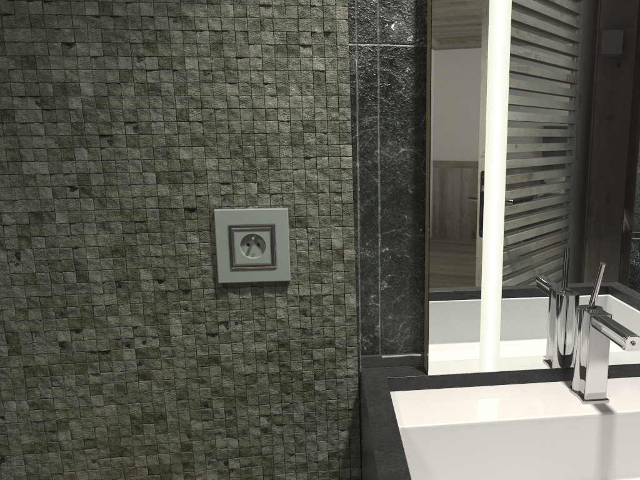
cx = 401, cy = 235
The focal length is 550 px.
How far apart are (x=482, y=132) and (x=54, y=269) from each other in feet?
2.48

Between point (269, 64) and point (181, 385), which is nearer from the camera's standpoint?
point (269, 64)

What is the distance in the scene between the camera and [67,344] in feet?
3.08

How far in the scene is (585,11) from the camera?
35.9 inches

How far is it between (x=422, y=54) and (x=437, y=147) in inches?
6.5

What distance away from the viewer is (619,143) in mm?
961

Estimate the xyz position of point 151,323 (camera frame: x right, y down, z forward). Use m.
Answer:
(-0.44, 0.15, 0.95)

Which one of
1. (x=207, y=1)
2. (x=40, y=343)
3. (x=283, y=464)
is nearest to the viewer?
(x=207, y=1)

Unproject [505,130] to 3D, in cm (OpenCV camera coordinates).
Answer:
(18, -18, 93)

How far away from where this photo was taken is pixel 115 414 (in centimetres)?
97

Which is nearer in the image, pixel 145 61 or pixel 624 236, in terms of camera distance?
pixel 145 61

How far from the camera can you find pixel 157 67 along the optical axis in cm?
88

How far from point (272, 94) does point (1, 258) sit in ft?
1.71

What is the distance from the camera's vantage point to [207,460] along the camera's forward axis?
1.01 m

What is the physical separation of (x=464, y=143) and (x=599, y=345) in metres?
0.41

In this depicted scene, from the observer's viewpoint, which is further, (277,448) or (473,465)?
(277,448)

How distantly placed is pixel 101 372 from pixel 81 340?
0.22 feet

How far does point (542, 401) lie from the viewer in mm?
950

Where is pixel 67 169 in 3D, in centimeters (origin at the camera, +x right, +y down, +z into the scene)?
(-54, -11, 89)

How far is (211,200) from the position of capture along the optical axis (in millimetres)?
930

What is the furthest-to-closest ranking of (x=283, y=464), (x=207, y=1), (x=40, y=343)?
(x=283, y=464), (x=40, y=343), (x=207, y=1)

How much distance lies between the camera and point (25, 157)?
88 centimetres

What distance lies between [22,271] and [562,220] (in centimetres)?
92
